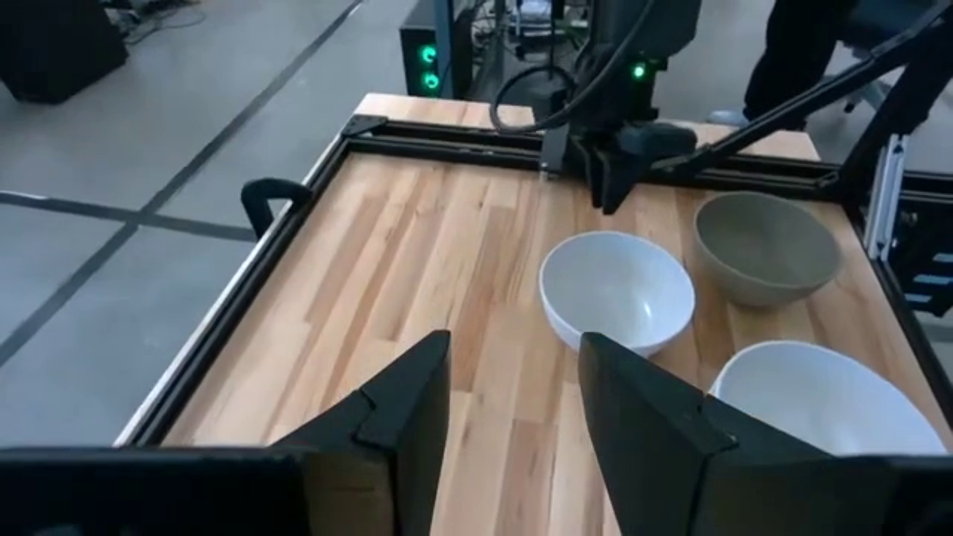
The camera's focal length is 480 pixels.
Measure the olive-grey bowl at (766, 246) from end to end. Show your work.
Real size ≈ 15.2 cm
Edges: (696, 249), (839, 249)
Apparent size = 839 − 696 = 143 px
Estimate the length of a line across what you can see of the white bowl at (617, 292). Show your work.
Real size ≈ 14.8 cm
Edges: (540, 286), (694, 299)
Apparent size = √((694 − 540)² + (299 − 286)²) = 155 px
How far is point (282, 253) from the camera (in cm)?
61.4
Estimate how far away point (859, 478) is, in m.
0.039
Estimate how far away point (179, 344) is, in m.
1.597
